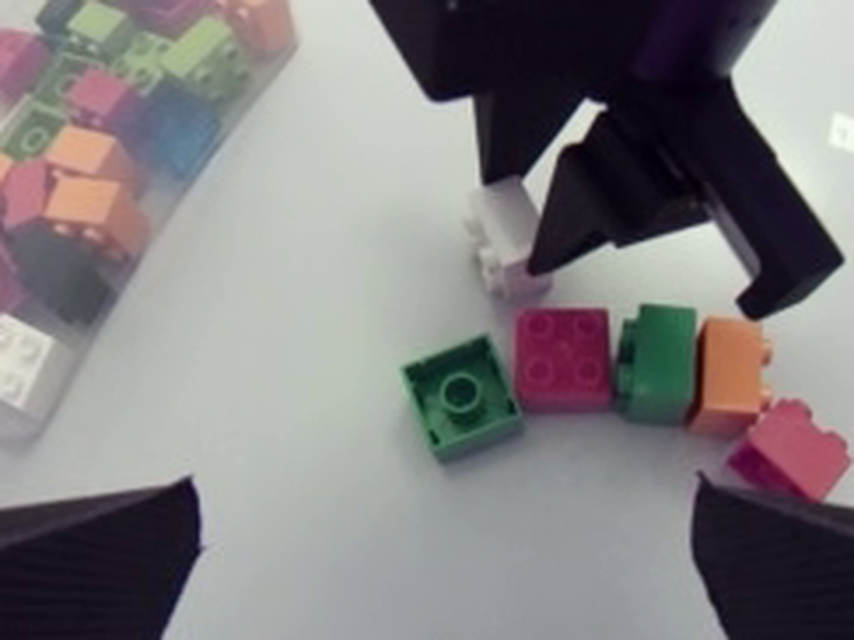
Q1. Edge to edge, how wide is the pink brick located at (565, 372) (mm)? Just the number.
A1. 31

